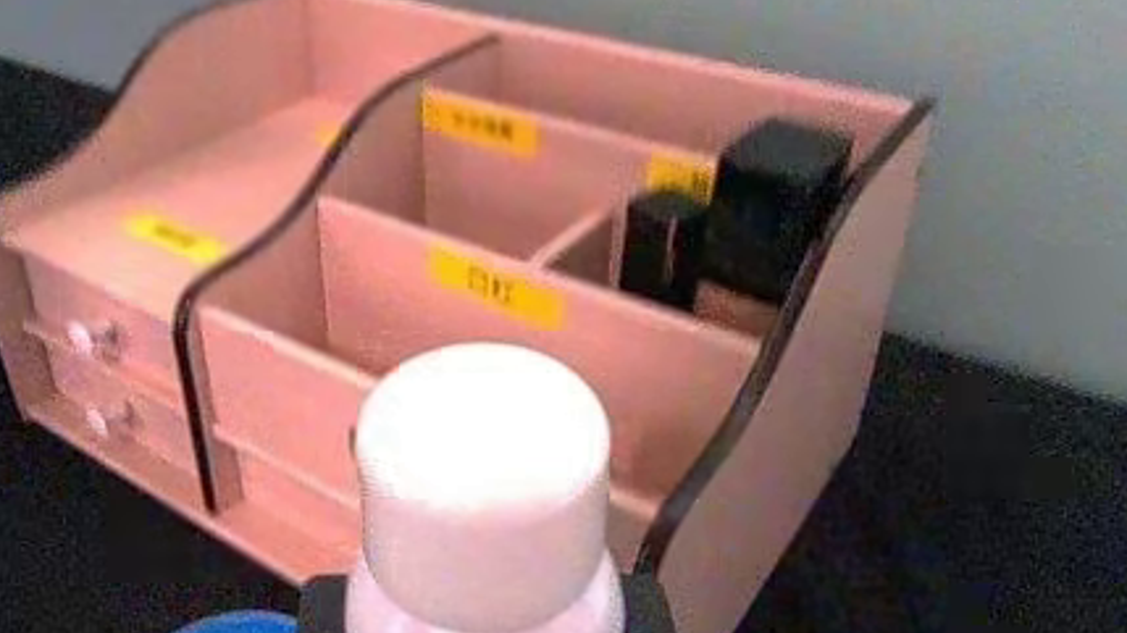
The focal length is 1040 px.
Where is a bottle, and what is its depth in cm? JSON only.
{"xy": [484, 589], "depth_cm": 12.7}
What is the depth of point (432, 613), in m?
0.13
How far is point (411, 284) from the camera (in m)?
0.34
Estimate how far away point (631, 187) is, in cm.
34.4
